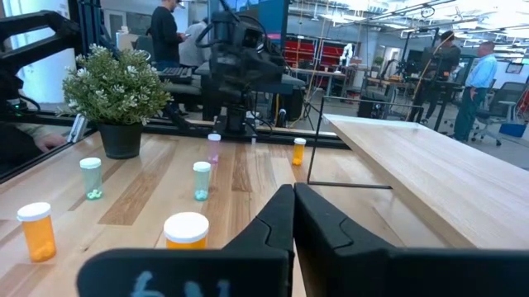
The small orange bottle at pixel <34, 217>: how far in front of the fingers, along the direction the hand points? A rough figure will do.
13 cm.

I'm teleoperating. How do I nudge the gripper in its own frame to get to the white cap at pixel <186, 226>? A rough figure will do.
Left by 9 cm, down by 11 cm, forward by 13 cm.

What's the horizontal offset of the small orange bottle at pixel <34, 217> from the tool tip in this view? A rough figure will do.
Left by 25 cm.

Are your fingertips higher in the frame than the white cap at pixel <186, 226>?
Yes.

